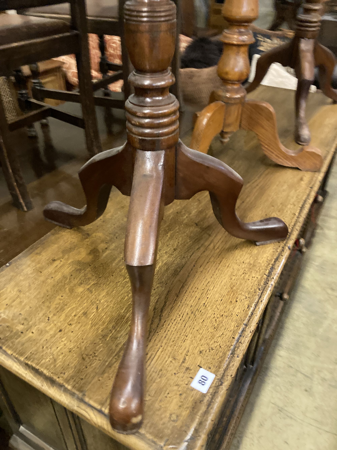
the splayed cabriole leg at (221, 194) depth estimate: 67.3 centimeters
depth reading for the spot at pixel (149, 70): 55.2 centimeters
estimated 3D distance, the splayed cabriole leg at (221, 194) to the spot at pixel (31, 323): 30.7 centimeters
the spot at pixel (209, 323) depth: 63.6 centimeters
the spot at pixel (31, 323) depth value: 63.7 centimeters
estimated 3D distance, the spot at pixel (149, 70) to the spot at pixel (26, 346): 36.7 centimeters
